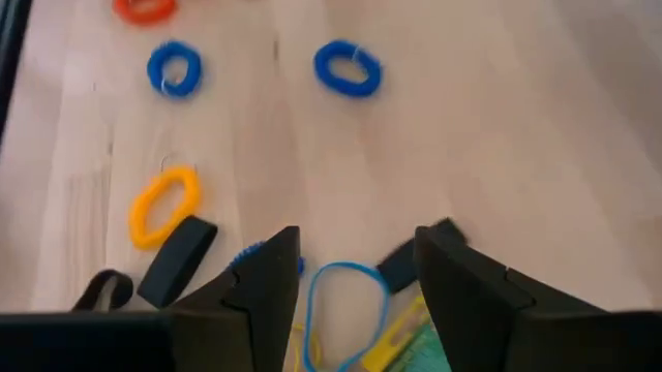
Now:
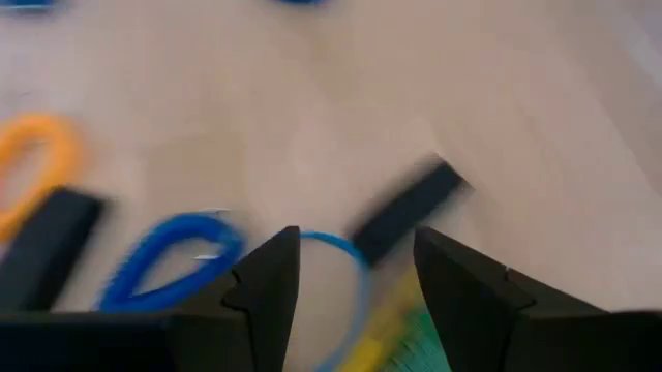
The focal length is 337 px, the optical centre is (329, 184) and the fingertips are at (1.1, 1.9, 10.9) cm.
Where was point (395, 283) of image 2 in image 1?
[408, 304]
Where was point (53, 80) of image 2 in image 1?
[190, 144]
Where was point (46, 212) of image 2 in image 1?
[181, 232]
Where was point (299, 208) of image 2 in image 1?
[345, 246]
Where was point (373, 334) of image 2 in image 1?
[390, 340]
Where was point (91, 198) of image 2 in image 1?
[210, 225]
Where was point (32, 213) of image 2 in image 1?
[170, 232]
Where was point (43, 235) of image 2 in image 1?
[179, 247]
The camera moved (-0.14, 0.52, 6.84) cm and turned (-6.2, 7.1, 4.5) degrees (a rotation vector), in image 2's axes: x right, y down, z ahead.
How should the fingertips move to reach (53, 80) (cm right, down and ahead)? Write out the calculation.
Same point in image 1: (190, 144)
Lens distortion: small
With the camera's turn undone = (190, 144) rotated by (6.2, -7.1, -4.5) degrees = (131, 116)
Shift in x = 131 - 53 = 78 px
Pixels from centre = 131 - 329 = -198 px
Depth = (focal length * move right - pixels from centre * move ahead) / shift = (337 * (-0.14) - (-198) * 6.84) / 78 = (-47.18 - (-1354.32)) / 78 = 1307.14 / 78 = 16.8 cm
Right of the camera ~ -14.0 cm
Down from the camera ~ -5.2 cm
From the fingertips = (right, down, depth) - fingertips = (-14.0, -5.2, 16.8) - (1.1, 1.9, 10.9) = (-15.1, -7.1, 5.9) cm
Is that point where the fingertips would close? no
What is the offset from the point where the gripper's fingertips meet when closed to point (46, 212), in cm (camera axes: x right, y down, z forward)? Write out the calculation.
Same point in image 1: (181, 232)
Lens distortion: small
With the camera's turn undone = (181, 232) rotated by (6.2, -7.1, -4.5) degrees = (133, 211)
Shift in x = 133 - 46 = 87 px
Pixels from centre = 133 - 329 = -196 px
Depth = (focal length * move right - pixels from centre * move ahead) / shift = (337 * (-0.14) - (-196) * 6.84) / 87 = (-47.18 - (-1340.64)) / 87 = 1293.46 / 87 = 14.9 cm
Right of the camera ~ -12.7 cm
Down from the camera ~ 1.2 cm
From the fingertips = (right, down, depth) - fingertips = (-12.7, 1.2, 14.9) - (1.1, 1.9, 10.9) = (-13.8, -0.7, 4.0) cm
Is that point where the fingertips would close? no
